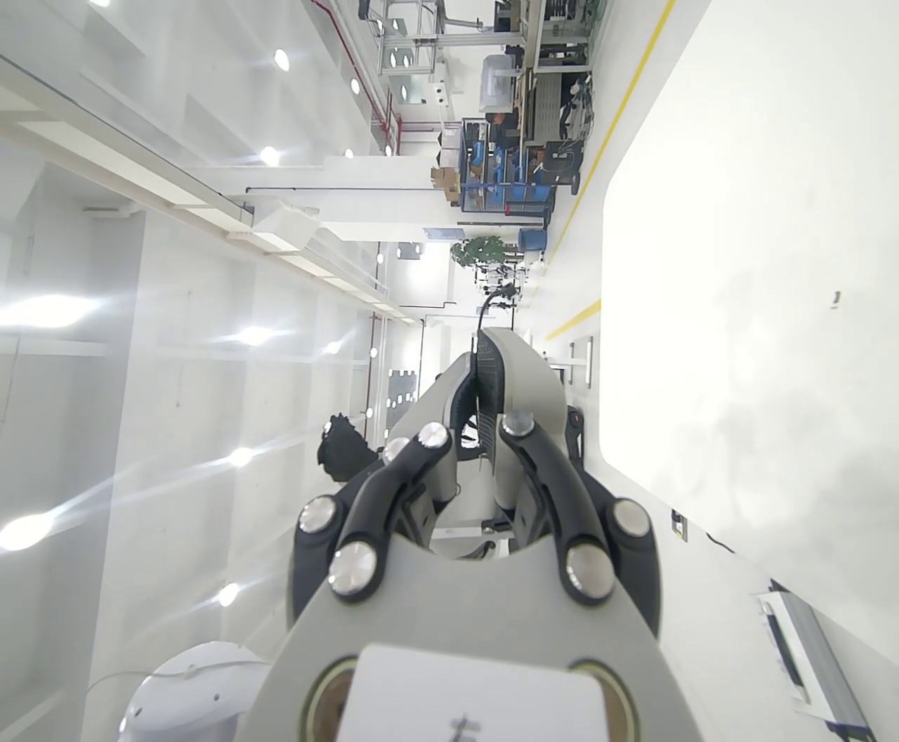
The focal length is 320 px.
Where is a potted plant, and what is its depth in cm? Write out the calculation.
Position in the image: (473, 251)
Endpoints: (451, 254), (506, 247)
Size in pixels = √((506 - 451)² + (254 - 247)²) = 55 px
Actual size ≈ 112.1 cm
Distance = focal length × actual size / size in pixels = 320 × 112.1 / 55 = 652.2 cm
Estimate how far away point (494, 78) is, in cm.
375.3
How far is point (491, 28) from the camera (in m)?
3.763
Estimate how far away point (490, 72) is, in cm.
374.7
